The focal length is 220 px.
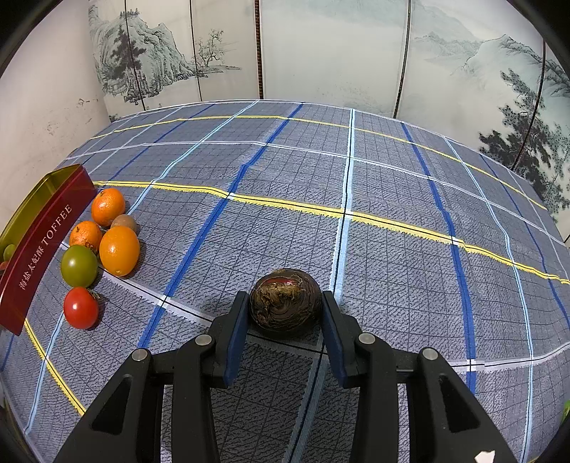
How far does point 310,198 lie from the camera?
0.614ft

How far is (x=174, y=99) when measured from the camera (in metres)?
0.965

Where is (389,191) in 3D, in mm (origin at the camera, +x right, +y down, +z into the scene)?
(106, -51, 196)

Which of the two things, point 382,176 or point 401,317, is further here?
point 382,176

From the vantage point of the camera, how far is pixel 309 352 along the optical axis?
108 mm

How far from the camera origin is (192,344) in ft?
0.231

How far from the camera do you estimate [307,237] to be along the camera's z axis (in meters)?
0.160

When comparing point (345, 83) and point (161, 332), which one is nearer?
point (161, 332)

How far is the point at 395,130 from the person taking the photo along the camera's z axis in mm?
315

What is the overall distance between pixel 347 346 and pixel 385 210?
141 millimetres

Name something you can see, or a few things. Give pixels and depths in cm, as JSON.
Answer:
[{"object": "counter", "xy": [392, 185], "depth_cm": 20.3}, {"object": "brown husky fruit", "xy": [284, 302], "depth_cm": 10.2}]

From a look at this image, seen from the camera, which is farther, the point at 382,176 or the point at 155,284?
the point at 382,176

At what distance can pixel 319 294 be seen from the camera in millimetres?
110

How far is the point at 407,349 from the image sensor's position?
104 mm

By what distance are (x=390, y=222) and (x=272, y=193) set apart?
0.106 m

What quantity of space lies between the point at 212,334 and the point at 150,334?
66mm

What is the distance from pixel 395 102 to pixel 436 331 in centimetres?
75.3

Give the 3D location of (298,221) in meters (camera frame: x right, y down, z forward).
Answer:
(0.012, -0.016, 0.170)
